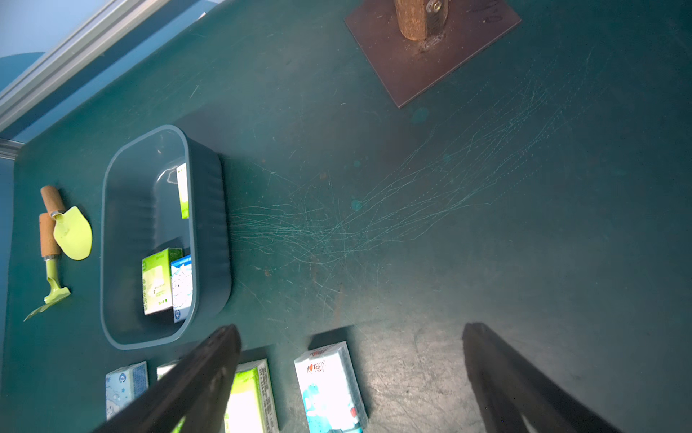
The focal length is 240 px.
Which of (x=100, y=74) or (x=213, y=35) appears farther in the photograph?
(x=100, y=74)

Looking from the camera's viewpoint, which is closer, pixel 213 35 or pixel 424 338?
pixel 424 338

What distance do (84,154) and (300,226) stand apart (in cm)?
51.6

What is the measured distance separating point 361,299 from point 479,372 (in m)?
0.186

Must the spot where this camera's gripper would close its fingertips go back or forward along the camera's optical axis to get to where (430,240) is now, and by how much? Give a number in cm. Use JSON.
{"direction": "forward", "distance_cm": 15.6}

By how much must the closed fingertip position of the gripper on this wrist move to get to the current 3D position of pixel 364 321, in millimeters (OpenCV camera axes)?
(21, 65, 166)

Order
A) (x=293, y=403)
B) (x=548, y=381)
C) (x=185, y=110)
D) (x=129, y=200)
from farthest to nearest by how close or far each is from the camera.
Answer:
(x=185, y=110) → (x=129, y=200) → (x=293, y=403) → (x=548, y=381)

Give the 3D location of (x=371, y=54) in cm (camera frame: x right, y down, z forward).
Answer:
(3.2, -17.8, 30.4)

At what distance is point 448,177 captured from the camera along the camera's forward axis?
0.254 metres

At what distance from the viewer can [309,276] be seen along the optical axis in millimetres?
290

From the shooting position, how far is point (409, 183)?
0.266 m

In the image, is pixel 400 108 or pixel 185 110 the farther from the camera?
pixel 185 110

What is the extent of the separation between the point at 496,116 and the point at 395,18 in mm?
168

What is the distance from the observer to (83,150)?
490 mm

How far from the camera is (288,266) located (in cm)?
30.1

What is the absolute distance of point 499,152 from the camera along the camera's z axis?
0.792ft

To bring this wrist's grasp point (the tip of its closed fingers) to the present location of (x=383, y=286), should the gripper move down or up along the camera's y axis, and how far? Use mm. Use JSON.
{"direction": "down", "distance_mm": 29}

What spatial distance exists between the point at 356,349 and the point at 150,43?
1.950ft

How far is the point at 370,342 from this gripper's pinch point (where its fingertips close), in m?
0.183

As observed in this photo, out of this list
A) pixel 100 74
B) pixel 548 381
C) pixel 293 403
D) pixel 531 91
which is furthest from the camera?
pixel 100 74

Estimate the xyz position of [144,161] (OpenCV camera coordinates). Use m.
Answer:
(-0.302, -0.063, 0.364)

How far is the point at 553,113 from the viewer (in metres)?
0.231

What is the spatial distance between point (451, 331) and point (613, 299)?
12.9 cm

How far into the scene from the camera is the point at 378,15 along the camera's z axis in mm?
308

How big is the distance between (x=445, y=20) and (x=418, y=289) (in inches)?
10.87

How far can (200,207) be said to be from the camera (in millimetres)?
296

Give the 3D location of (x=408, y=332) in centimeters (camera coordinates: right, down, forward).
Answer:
(6.4, 11.8, 24.5)
